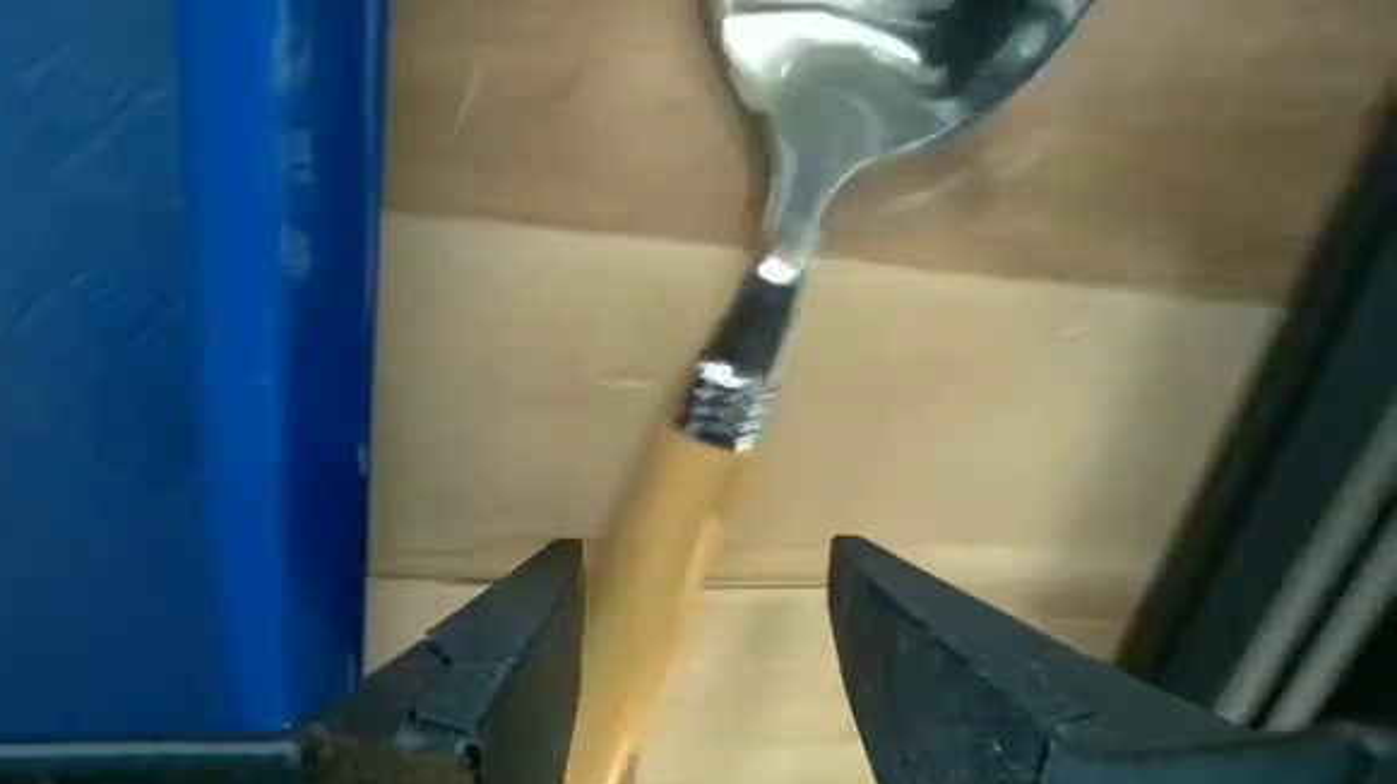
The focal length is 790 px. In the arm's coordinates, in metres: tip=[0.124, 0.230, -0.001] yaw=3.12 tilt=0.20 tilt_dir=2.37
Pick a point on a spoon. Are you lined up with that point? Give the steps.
Spoon: at (864, 75)
Where the gripper would land: (707, 544)
Gap right in the picture ≈ 0.016 m
Gap up in the picture ≈ 0.062 m
Picture right, in the arm's axes = (cos(yaw), sin(yaw)) = (cos(3.12), sin(3.12)) = (-1.000, 0.022)
Picture up, in the arm's axes = (-sin(yaw), cos(yaw)) = (-0.022, -1.000)
Move = gap right × picture right + gap up × picture up = 0.016 × (-1.000, 0.022) + 0.062 × (-0.022, -1.000) = (-0.017, -0.062) m
Target = tip + move = (0.124, 0.230) + (-0.017, -0.062) = (0.107, 0.168) m
Length of the move = √((-0.017)² + (-0.062)²) = 0.064 m
Lined up (within 0.02 m)? 0.064 ≥ 0.02, so no
